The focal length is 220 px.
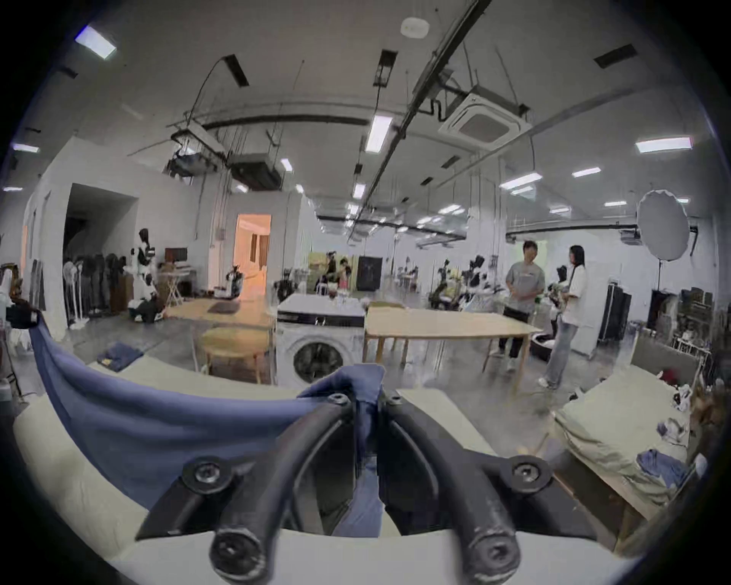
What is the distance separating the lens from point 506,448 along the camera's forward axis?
3.699ft

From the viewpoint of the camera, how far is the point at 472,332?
1.556m

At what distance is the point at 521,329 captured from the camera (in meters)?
1.688

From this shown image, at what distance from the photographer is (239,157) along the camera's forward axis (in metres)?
3.908

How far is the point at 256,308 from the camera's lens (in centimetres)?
165.5

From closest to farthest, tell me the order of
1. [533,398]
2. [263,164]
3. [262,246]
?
1. [533,398]
2. [263,164]
3. [262,246]

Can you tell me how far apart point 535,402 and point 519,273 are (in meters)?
1.580

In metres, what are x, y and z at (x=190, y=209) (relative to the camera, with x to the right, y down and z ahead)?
(-4.812, -2.287, 4.396)

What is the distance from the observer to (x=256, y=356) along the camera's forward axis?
1489 millimetres

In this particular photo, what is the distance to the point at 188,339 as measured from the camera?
2.316 metres

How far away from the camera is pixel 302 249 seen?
6680 mm

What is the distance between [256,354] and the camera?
4.902 ft

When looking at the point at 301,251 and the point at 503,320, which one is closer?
the point at 503,320

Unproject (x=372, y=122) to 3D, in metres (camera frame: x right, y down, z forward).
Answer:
(0.116, -2.698, 2.734)

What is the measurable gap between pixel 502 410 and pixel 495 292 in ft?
9.141

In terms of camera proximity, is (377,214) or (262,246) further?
(377,214)

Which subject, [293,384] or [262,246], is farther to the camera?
[262,246]

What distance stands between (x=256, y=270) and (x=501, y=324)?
256.10 inches

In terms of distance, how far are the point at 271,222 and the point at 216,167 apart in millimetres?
2348

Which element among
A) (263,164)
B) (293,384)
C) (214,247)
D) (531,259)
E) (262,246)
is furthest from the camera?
(262,246)

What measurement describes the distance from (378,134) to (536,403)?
4.412 metres

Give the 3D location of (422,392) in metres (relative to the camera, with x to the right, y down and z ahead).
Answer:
(0.294, 0.513, 1.013)

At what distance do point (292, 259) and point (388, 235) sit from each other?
11.565ft
